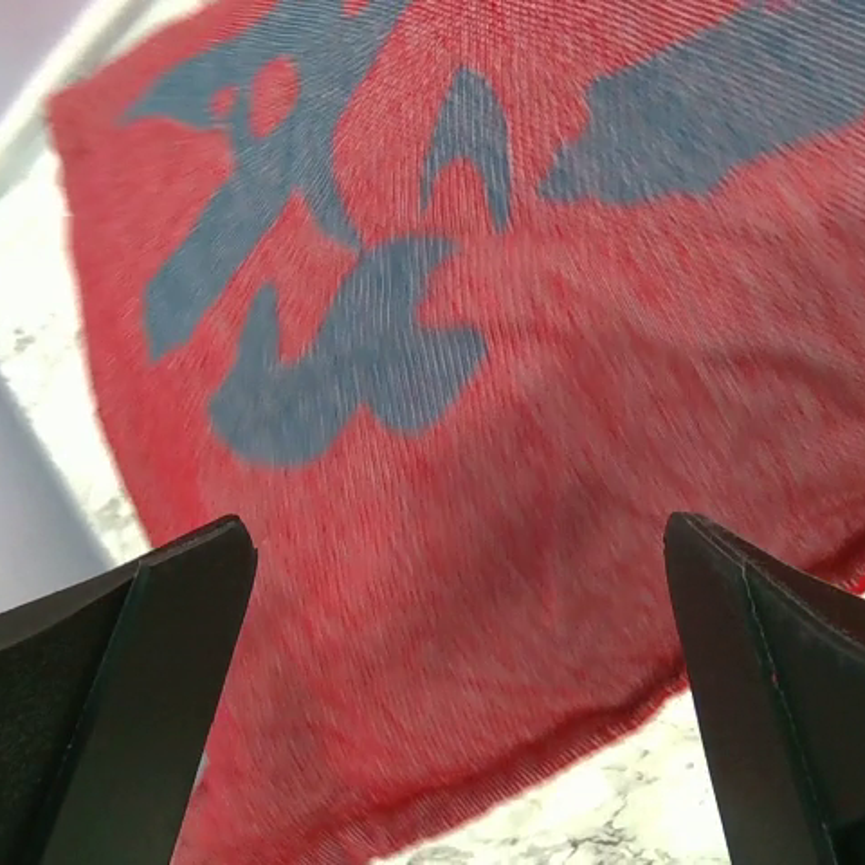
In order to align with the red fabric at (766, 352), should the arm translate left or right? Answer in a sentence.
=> In this image, the red fabric sits on the gripper's right.
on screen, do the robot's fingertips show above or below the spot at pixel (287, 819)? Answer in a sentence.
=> The robot's fingertips appear above the spot at pixel (287, 819) in the picture.
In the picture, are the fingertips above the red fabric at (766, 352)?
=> No.
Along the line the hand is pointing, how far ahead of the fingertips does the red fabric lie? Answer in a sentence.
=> Ignoring sideways offset, the red fabric is ahead of the fingertips along the gripper's pointing direction by 11.1 centimetres.
